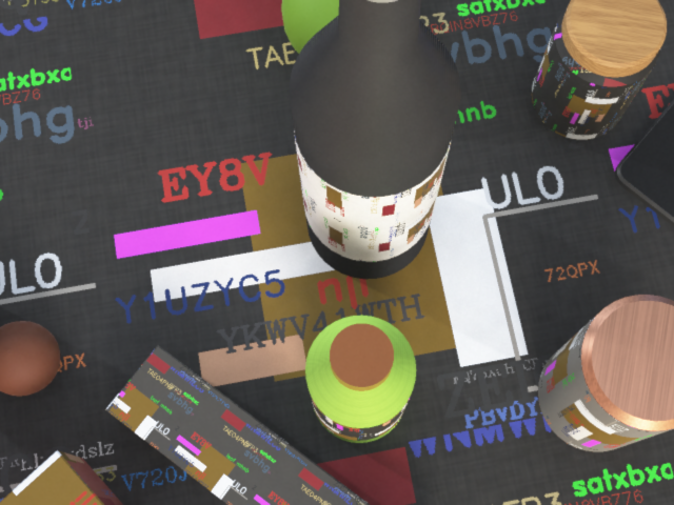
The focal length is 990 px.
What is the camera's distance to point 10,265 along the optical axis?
1.996ft

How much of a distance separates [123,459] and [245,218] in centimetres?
16.1

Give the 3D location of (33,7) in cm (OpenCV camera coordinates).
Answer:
(-20.1, -16.2, 65.8)

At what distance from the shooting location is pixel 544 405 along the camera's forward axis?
0.561 metres

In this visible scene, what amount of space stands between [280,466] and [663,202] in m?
0.285

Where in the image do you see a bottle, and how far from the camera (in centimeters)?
(360, 378), 45.3 centimeters

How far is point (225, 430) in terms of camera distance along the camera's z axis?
21.40 inches

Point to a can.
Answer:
(629, 375)

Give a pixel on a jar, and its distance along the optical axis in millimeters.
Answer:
[596, 64], 534 millimeters

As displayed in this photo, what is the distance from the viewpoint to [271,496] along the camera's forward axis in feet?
1.750

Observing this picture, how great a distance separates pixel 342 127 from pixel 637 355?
18.1 cm

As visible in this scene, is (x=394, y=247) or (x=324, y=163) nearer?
(x=324, y=163)

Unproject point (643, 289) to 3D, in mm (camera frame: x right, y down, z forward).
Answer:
(188, 23, 599)

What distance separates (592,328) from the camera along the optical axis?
18.54 inches

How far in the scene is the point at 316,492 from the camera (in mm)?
533

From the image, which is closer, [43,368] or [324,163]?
[324,163]

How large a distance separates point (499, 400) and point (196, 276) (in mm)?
198

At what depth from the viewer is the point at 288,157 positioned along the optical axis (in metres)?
0.626

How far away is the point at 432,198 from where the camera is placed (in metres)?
0.510
